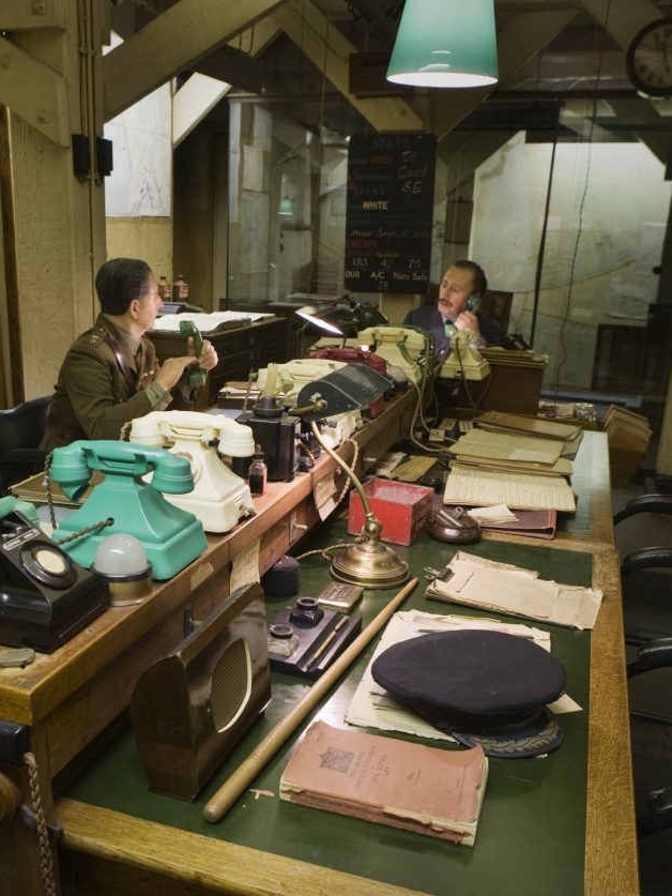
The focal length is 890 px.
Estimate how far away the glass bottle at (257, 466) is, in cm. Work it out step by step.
Opposite edges: (258, 445), (255, 496)
True size ≈ 11.3 cm
Size in pixels = √((258 − 255)² + (496 − 445)²) = 51 px
Depth = focal length × true size ÷ size in pixels = 890 × 11.3 ÷ 51 = 197.2 cm
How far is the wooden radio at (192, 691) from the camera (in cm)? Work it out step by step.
Opposite edges: (265, 609), (144, 770)
True size ≈ 29.4 cm
Size in pixels = √((265 − 144)² + (770 − 609)²) = 201 px
Depth = focal length × true size ÷ size in pixels = 890 × 29.4 ÷ 201 = 130.2 cm
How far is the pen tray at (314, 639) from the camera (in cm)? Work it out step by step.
Opposite edges: (269, 628), (360, 628)
True size ≈ 18.1 cm
Size in pixels = 360 − 269 = 91 px
Depth = focal length × true size ÷ size in pixels = 890 × 18.1 ÷ 91 = 177.0 cm
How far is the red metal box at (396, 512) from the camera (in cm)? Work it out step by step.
Opposite edges: (348, 505), (429, 520)
True size ≈ 22.5 cm
Size in pixels = √((429 − 348)² + (520 − 505)²) = 82 px
Depth = focal length × true size ÷ size in pixels = 890 × 22.5 ÷ 82 = 244.2 cm
